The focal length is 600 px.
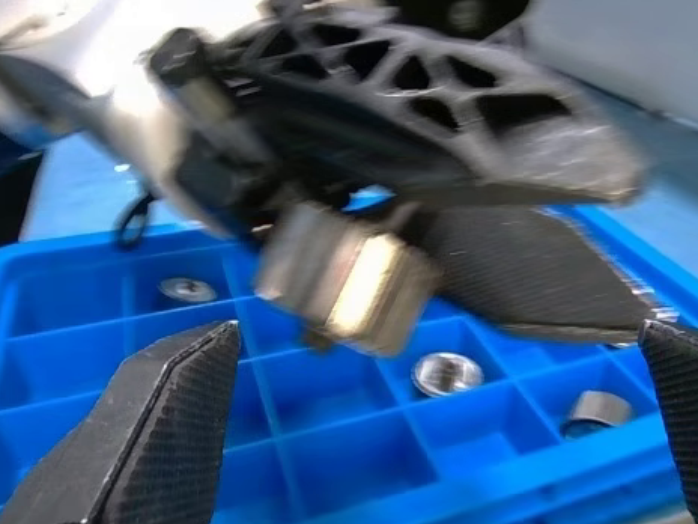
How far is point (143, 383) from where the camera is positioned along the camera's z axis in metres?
0.075

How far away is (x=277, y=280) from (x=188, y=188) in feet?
0.128

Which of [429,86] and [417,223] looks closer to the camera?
[429,86]

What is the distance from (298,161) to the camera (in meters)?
0.120

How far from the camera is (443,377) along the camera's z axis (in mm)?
275

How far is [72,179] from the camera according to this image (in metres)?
0.526

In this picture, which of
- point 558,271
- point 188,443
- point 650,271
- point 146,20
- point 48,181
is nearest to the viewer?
point 188,443

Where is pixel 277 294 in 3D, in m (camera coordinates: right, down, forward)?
(-0.014, 0.006, 0.115)

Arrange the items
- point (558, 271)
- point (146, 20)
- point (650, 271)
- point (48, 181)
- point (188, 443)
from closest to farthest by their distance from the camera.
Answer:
point (188, 443), point (558, 271), point (146, 20), point (650, 271), point (48, 181)

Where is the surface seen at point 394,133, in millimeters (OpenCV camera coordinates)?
(7, -19, 86)

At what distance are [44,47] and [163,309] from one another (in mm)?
170

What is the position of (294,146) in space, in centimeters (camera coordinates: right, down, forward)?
(-1.1, -2.2, 11.5)

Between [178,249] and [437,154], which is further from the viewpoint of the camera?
[178,249]

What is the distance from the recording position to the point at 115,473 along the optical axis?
6.2cm

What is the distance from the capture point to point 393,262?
107 mm

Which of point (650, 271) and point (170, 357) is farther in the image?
point (650, 271)

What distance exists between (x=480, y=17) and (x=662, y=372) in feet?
0.331

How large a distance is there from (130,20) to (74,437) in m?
0.147

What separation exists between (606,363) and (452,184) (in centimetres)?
23.6

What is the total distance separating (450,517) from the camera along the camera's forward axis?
18.6cm

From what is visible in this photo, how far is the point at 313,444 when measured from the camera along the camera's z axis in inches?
9.23

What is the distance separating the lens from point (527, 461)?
20.2 cm

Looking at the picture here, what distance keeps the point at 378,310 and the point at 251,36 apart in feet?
0.205
